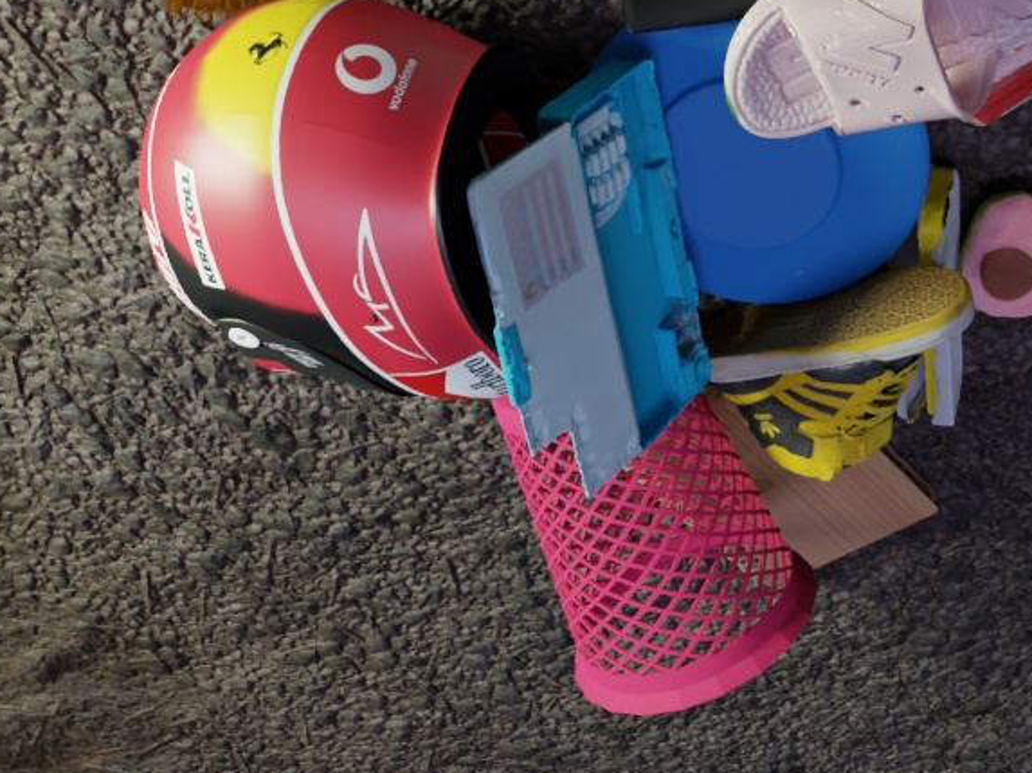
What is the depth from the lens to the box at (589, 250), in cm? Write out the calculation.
Edges: (555, 101), (625, 466)
Physical span across the line of sight ~ 21.8 cm
Apparent span = sqrt((625 - 555)**2 + (466 - 101)**2) = 372 px
Focal length ~ 1650 px
Distance from the camera = focal length * physical span / apparent span = 1650 * 21.8 / 372 = 96.7 cm
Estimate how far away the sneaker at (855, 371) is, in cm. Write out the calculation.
Edges: (712, 381), (974, 314)
Physical span across the line of sight ~ 17.8 cm
Apparent span = sqrt((974 - 712)**2 + (381 - 314)**2) = 270 px
Distance from the camera = focal length * physical span / apparent span = 1650 * 17.8 / 270 = 108.8 cm
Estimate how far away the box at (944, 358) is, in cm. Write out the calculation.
Edges: (932, 166), (932, 421)
Physical span across the line of sight ~ 17.3 cm
Apparent span = 421 - 166 = 255 px
Distance from the camera = focal length * physical span / apparent span = 1650 * 17.3 / 255 = 111.9 cm
